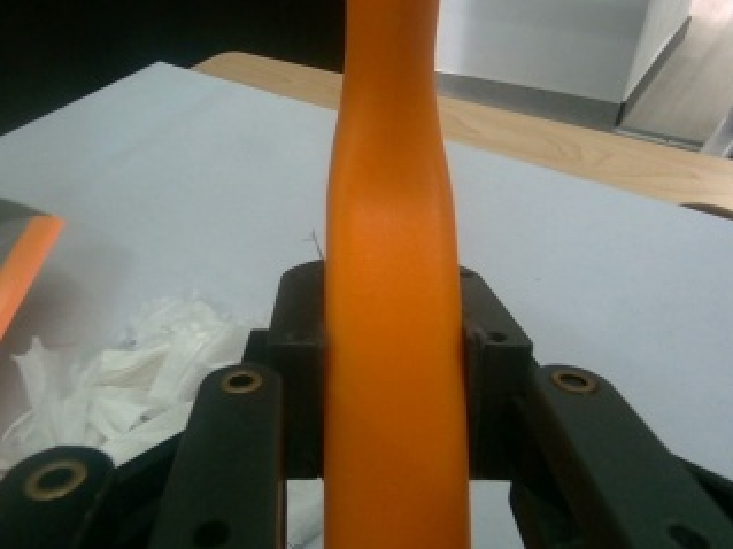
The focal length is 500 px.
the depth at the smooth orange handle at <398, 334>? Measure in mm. Approximately 79mm
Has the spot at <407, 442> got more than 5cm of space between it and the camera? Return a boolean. True
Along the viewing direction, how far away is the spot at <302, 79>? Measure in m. Approximately 0.535m
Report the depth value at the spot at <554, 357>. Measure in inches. Approximately 9.3in
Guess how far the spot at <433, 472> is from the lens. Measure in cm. Approximately 7.2cm
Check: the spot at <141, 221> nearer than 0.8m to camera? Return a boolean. True
